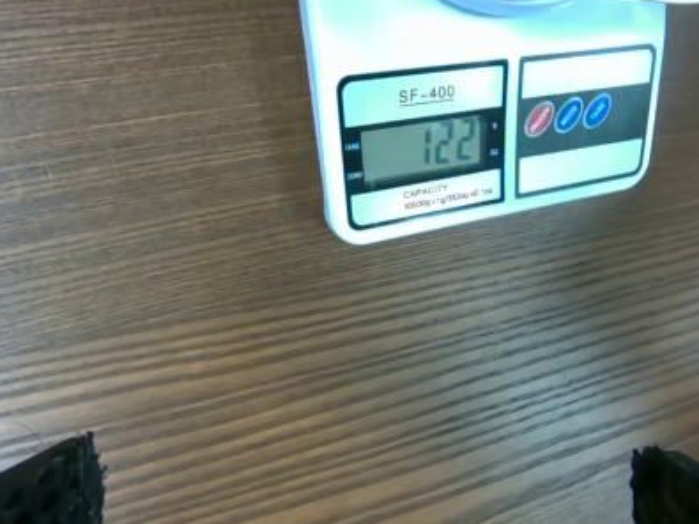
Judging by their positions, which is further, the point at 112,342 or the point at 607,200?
the point at 607,200

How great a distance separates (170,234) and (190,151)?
0.101ft

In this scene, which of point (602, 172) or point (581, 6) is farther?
point (602, 172)

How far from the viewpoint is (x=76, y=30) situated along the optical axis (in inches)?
7.38

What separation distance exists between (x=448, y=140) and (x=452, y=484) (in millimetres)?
168

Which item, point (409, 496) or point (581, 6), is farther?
point (409, 496)

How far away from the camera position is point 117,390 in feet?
0.72

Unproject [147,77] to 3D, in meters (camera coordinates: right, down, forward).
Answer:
(-0.067, -0.062, 0.197)

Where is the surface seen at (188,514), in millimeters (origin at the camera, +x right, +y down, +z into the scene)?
(-67, 105, 240)

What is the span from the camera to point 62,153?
0.20 meters

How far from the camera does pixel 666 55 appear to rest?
0.851ft

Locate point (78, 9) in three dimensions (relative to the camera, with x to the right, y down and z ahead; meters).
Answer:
(-0.085, -0.080, 0.186)

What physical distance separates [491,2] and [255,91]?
0.09 m

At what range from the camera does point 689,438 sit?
1.074 ft

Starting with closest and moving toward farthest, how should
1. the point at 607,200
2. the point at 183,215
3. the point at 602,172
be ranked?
the point at 183,215 → the point at 602,172 → the point at 607,200

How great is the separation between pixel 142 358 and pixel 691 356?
11.26 inches

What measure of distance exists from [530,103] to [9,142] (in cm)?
18.4

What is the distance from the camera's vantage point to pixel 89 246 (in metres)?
0.20

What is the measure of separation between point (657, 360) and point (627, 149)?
0.419 feet

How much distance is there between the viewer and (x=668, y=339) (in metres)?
0.30

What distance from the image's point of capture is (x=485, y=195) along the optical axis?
230mm

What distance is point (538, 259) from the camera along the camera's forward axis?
0.866 ft

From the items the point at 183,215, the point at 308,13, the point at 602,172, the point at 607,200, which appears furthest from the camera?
the point at 607,200
